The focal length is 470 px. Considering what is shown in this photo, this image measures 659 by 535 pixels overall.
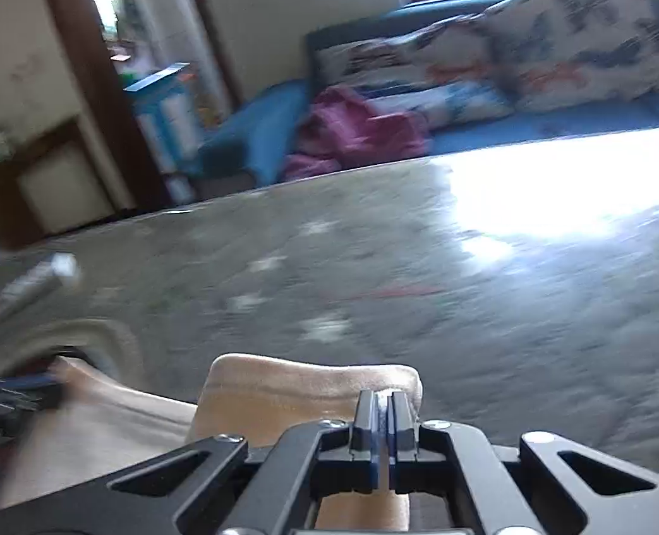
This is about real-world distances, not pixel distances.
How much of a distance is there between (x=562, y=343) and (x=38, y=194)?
298.2 cm

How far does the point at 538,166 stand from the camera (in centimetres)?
34.7

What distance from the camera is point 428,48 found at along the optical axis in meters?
1.455

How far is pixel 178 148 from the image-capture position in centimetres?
315.6

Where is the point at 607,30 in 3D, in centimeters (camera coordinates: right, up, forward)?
(90.9, 81.9, 123.9)

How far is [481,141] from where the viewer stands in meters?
1.230

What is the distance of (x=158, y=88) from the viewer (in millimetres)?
2868

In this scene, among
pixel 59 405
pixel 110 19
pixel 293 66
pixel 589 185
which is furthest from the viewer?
pixel 110 19

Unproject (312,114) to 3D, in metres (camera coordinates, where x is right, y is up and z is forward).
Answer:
(-0.059, 0.475, 1.415)

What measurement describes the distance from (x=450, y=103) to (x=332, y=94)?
1.225ft

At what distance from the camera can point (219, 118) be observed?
407.8 cm

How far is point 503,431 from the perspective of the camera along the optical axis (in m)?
0.175

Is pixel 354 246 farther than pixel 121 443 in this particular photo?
Yes

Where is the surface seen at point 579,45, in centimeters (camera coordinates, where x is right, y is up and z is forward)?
(81.3, 76.1, 128.8)

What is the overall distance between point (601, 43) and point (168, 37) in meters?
3.653

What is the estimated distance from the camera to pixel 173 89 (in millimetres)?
3077

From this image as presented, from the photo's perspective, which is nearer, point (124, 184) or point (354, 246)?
point (354, 246)

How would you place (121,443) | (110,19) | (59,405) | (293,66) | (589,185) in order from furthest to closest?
(110,19), (293,66), (589,185), (59,405), (121,443)

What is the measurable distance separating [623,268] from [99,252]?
1.677 ft

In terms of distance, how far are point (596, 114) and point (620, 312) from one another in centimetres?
129.6

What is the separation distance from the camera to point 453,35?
4.684 feet

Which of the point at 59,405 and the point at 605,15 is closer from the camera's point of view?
the point at 59,405

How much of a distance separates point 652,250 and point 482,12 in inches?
60.87
